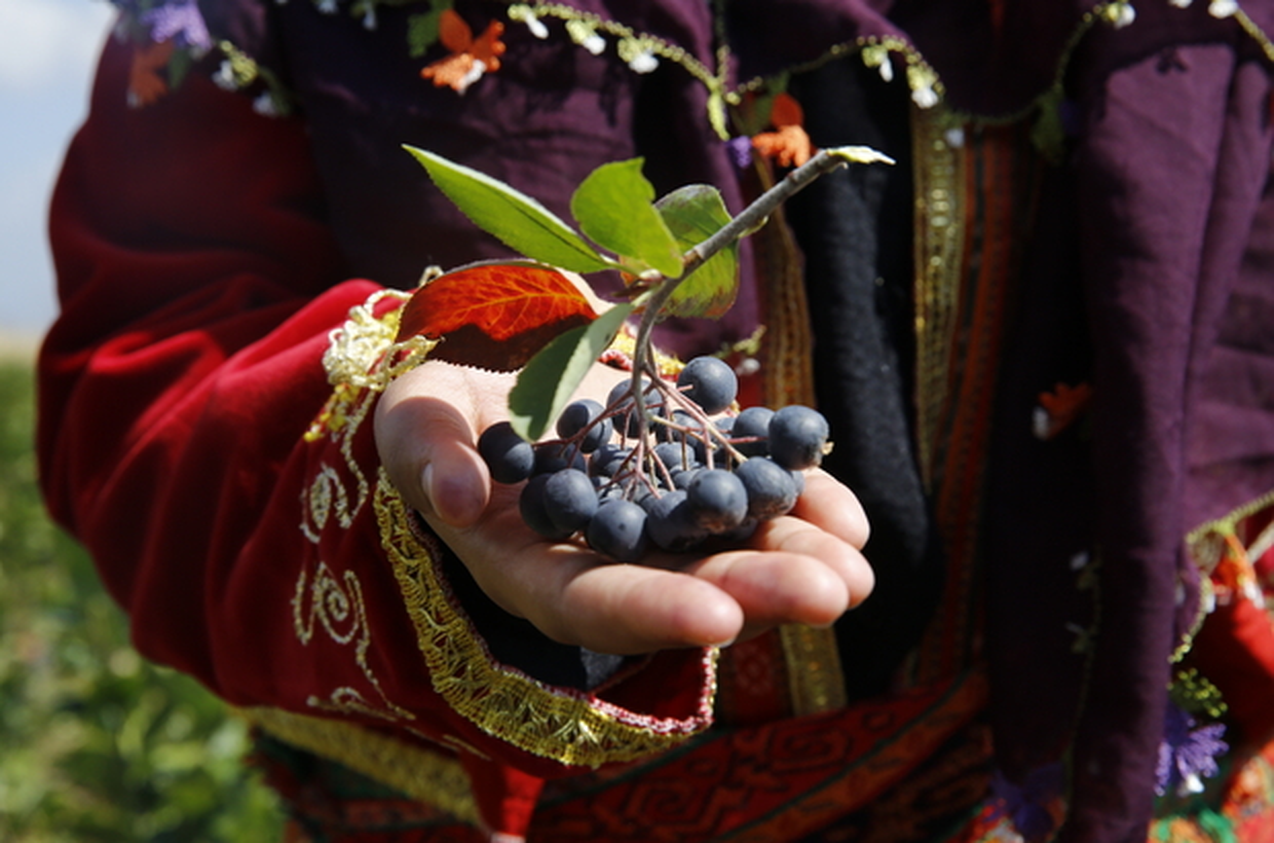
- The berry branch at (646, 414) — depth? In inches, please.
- 12.8 in
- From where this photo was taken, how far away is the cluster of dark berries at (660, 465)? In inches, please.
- 13.1 in
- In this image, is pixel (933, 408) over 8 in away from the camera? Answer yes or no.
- yes
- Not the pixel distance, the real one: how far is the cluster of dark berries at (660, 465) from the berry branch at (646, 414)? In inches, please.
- 0.5 in
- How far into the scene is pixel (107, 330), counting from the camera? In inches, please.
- 18.7 in
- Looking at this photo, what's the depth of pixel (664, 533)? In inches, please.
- 12.6 in
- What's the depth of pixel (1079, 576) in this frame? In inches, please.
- 18.0 in
